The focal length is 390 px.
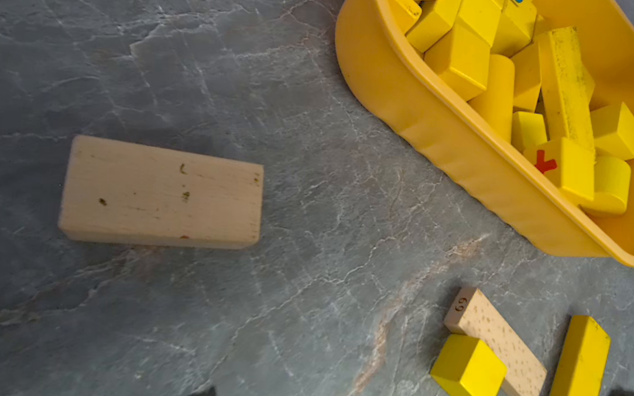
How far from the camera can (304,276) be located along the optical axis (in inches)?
7.63

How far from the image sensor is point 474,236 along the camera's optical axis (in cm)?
23.7

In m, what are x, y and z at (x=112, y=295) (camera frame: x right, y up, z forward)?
(-0.073, -0.034, 0.168)

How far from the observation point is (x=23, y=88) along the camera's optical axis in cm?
16.9

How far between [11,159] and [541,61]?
26.9 cm

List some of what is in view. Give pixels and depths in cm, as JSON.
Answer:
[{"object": "bar", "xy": [572, 395], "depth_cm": 22.6}, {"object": "cube", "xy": [470, 378], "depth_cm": 18.9}]

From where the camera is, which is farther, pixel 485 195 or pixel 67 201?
pixel 485 195

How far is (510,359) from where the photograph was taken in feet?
0.70

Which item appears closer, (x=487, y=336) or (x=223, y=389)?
(x=223, y=389)

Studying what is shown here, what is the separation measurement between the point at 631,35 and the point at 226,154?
275 millimetres

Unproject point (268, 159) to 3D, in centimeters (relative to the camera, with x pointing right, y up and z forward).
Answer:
(-2.1, 1.7, 19.7)

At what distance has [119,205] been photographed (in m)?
0.15

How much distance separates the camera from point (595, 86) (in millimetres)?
268

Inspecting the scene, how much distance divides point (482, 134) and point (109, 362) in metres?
0.17

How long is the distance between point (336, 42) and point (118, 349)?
0.16m

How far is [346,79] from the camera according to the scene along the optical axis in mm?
208

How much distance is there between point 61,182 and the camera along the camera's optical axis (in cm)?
16.8

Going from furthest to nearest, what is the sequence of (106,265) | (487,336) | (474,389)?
(487,336) → (474,389) → (106,265)
